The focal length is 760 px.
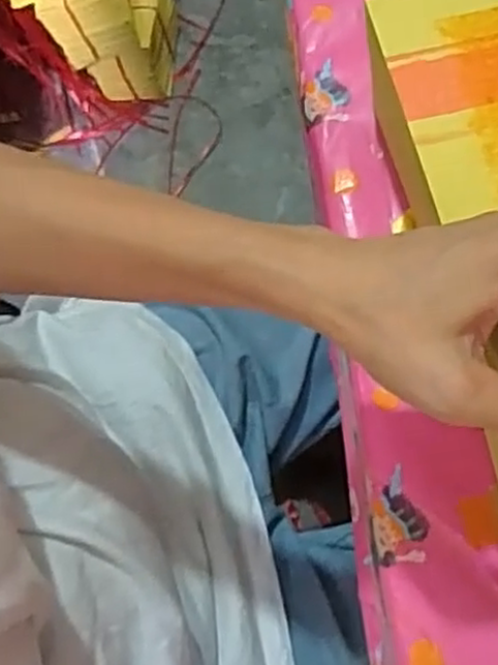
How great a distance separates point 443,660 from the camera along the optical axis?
0.36m

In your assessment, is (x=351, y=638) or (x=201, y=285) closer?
(x=201, y=285)

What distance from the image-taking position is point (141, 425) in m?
0.55

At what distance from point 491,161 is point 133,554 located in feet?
0.94

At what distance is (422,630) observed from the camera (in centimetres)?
36.8

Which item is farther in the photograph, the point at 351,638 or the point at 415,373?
the point at 351,638

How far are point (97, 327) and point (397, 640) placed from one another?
309mm

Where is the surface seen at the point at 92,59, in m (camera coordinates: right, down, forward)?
(-0.252, -0.449, 1.251)

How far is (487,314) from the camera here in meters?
0.26

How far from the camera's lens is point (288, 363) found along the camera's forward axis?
598 mm

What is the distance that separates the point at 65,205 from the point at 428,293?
0.15 metres

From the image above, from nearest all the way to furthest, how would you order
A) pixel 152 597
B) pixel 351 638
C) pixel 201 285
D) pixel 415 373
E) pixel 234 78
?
pixel 415 373 → pixel 201 285 → pixel 152 597 → pixel 351 638 → pixel 234 78

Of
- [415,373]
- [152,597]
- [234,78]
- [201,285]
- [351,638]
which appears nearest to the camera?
[415,373]

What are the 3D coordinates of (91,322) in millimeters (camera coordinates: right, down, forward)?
(-111, -11, 582)

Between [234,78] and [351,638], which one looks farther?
[234,78]

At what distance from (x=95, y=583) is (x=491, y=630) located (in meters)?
0.20

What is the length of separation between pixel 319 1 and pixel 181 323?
263mm

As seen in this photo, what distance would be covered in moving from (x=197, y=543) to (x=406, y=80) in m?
0.33

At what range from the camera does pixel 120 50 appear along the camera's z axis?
48.51 inches

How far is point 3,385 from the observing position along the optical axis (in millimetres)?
481

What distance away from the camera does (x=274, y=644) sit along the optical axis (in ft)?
1.71

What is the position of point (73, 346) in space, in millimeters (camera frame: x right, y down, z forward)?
(-118, 7, 563)

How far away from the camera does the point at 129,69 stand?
1.28 m
